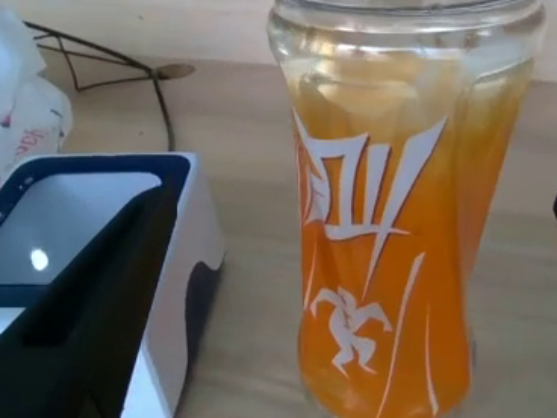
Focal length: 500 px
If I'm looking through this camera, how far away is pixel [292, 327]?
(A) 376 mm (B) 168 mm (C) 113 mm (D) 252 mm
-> D
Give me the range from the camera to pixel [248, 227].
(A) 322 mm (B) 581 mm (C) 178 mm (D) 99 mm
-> A
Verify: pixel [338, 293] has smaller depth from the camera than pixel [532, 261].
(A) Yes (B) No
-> A
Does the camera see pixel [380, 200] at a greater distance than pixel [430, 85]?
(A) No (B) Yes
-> B
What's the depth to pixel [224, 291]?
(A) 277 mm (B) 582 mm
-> A
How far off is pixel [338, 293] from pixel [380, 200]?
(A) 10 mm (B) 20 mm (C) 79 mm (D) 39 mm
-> D
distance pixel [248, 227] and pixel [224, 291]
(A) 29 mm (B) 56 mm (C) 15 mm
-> B
